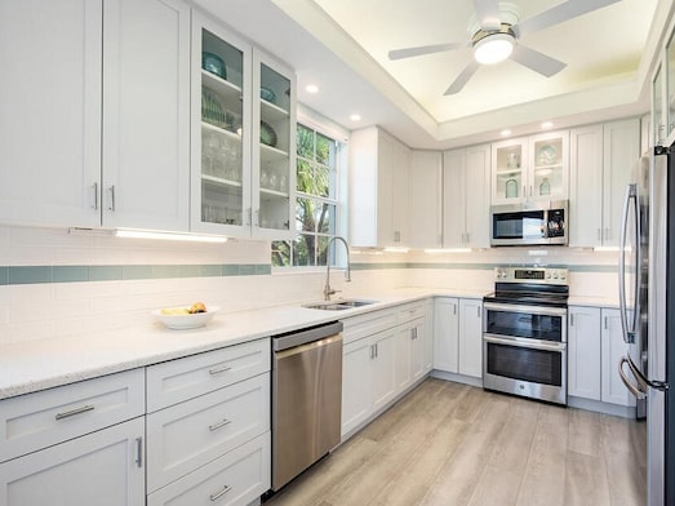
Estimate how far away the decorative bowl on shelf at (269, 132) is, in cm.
230.1
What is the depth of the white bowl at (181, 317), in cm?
175.2
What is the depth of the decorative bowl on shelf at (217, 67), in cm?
195.8
